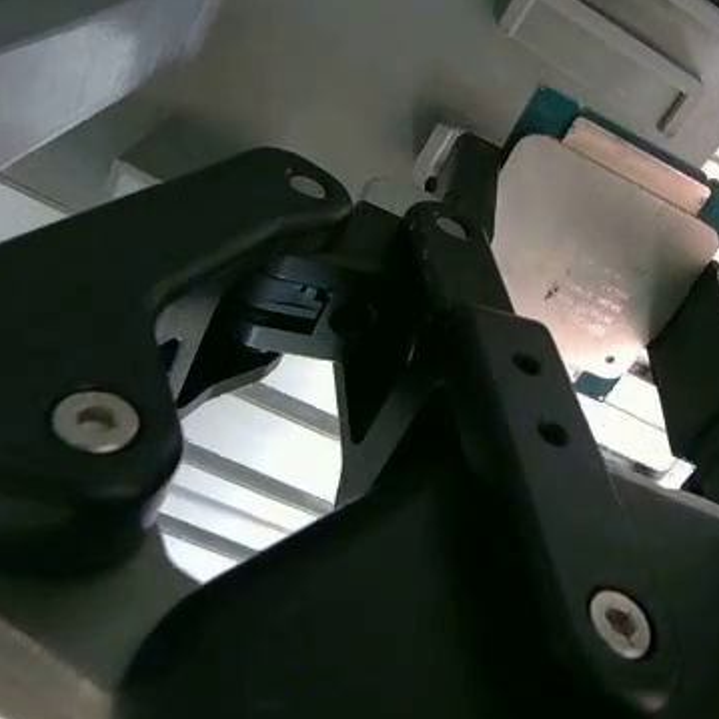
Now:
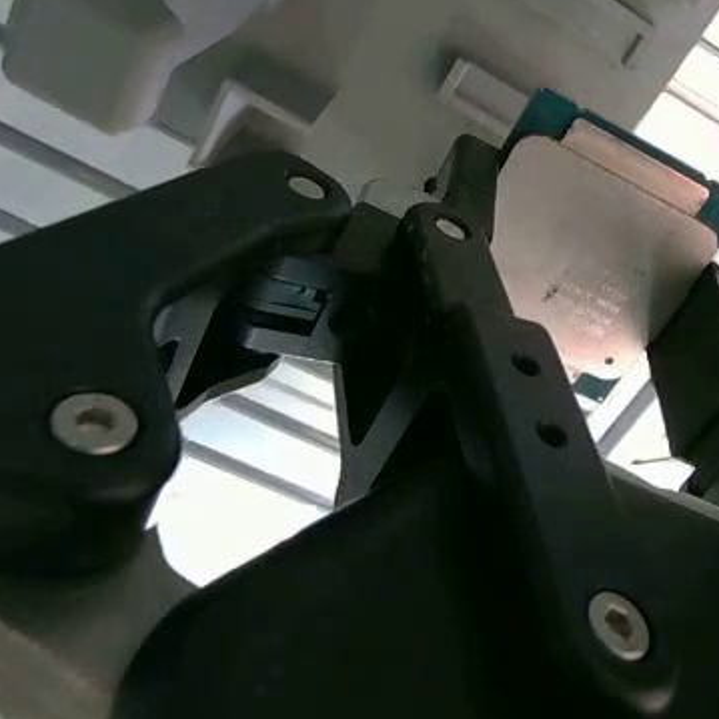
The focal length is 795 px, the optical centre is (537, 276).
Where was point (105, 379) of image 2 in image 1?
on the gripper
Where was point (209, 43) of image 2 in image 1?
[63, 129]
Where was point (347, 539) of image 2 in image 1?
on the gripper
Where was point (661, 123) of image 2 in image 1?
hidden
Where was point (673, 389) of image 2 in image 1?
on the gripper
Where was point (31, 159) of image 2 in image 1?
out of view
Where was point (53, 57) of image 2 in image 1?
out of view
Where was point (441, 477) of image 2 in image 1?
on the gripper
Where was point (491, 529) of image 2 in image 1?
on the gripper
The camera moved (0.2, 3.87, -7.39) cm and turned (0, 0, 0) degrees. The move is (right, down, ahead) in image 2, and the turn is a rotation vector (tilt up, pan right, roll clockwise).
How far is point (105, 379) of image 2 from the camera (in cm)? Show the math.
In image 1: it moves with the camera, so can't triangulate
Estimated depth ≈ 6.5 cm
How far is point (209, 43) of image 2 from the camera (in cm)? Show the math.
In image 1: (63, 129)
Lens distortion: small
Without the rotation = (63, 129) rotated by (0, 0, 0) degrees = (63, 129)
Parallax in x = 63 - 209 = -146 px
Pixels from centre = 63 - 537 = -474 px
Depth = (focal length × move right - pixels from centre × move ahead) / parallax = (795 × 0.2 - (-474) × (-7.39)) / (-146) = (159 - 3502.86) / (-146) = -3343.86 / (-146) = 22.9 cm
